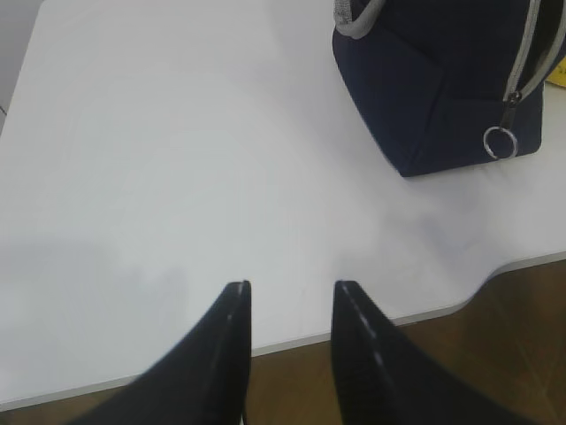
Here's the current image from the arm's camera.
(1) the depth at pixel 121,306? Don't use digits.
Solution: thirty-seven centimetres
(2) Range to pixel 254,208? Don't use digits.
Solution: forty-two centimetres
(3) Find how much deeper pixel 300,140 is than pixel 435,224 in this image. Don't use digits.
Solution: seven centimetres
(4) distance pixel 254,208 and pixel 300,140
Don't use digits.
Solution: ten centimetres
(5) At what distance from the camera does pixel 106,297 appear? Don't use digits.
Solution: thirty-eight centimetres
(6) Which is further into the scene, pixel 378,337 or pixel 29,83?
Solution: pixel 29,83
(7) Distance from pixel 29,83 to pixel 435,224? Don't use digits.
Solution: fifty-two centimetres
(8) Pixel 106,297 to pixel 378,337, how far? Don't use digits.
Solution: thirty-four centimetres
